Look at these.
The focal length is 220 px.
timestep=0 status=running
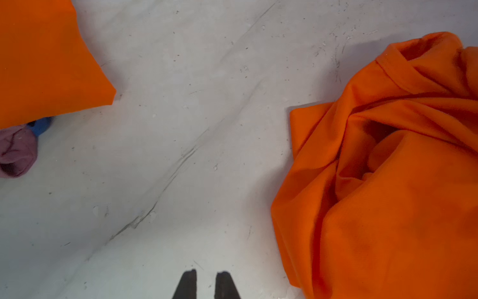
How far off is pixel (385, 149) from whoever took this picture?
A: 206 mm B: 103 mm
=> A: 206 mm
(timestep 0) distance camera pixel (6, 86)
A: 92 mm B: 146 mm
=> B: 146 mm
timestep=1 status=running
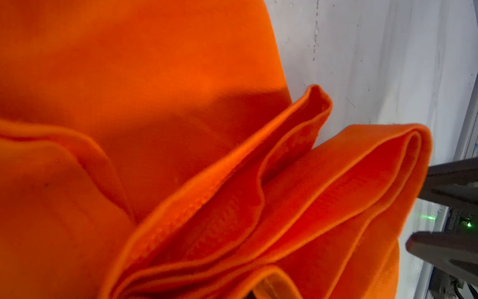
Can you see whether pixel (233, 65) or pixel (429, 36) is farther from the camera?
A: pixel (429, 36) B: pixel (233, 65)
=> A: pixel (429, 36)
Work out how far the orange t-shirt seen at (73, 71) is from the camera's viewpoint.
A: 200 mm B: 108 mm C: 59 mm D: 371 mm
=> C: 59 mm
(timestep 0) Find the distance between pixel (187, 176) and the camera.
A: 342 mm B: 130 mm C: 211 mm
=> C: 211 mm
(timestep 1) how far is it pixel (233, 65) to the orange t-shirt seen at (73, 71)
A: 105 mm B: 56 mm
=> B: 56 mm
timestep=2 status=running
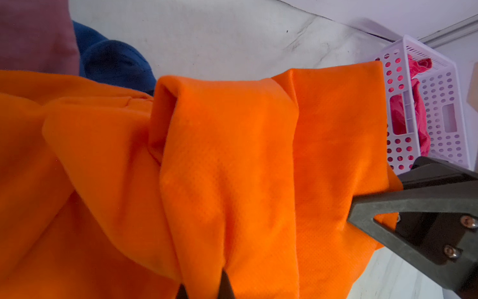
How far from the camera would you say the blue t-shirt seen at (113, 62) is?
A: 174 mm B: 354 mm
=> A: 174 mm
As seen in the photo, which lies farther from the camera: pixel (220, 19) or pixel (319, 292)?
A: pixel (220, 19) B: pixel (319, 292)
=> A: pixel (220, 19)
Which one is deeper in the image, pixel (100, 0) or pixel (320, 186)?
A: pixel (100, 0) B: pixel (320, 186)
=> A: pixel (100, 0)
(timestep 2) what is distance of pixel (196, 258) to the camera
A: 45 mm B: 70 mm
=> B: 70 mm
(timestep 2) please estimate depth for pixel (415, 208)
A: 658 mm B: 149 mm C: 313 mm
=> B: 149 mm
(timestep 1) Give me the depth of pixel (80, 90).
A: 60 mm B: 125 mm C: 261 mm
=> A: 60 mm
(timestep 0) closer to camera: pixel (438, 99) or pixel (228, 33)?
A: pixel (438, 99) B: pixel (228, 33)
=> A: pixel (438, 99)
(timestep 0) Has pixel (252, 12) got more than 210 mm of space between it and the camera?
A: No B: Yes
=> B: Yes
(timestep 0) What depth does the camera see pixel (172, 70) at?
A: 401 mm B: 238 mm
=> B: 238 mm
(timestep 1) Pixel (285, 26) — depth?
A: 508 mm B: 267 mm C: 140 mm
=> C: 140 mm
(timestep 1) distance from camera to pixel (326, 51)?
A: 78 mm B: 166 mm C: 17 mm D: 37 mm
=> B: 166 mm
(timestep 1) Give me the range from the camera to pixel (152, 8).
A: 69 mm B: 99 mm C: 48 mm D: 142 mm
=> A: 69 mm
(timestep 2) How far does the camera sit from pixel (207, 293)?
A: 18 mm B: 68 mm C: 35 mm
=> B: 68 mm
